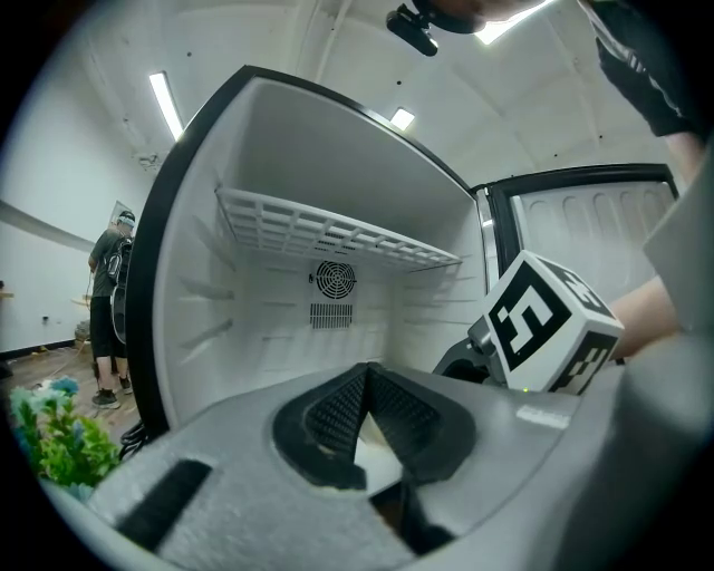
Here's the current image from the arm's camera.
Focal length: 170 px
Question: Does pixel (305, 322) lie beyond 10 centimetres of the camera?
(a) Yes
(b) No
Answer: a

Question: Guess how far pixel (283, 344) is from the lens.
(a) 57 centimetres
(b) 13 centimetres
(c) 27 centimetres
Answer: c

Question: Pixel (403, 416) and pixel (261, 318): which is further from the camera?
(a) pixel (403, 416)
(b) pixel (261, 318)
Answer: b

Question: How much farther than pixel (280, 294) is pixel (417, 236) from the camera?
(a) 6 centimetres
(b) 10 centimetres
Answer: b

